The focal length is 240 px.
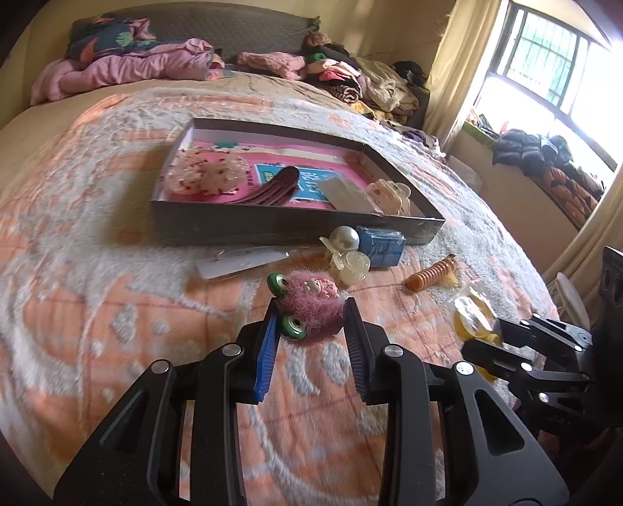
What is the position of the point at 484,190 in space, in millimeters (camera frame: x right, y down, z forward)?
(1238, -407, 1353)

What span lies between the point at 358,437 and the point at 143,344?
13.7 centimetres

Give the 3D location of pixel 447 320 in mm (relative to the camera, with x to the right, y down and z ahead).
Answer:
(133, 71, 198)

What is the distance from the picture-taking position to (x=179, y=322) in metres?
0.125

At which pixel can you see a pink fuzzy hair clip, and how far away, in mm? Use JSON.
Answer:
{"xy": [313, 307], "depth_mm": 105}

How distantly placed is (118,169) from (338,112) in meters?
0.697

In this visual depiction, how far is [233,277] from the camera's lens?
0.538ft

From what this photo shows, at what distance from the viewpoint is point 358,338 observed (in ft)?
0.278

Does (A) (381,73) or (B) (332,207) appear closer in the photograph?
(B) (332,207)

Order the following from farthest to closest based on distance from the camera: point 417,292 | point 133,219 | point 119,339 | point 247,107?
point 247,107 → point 417,292 → point 133,219 → point 119,339

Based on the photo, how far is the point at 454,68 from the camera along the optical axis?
3.872 feet

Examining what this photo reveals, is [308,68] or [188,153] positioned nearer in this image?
[188,153]

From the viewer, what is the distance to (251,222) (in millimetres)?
173

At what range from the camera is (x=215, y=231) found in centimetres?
16.9

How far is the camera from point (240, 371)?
0.231ft

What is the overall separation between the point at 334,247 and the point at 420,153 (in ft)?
2.179

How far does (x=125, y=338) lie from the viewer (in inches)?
4.03

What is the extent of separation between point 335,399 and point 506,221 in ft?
5.588
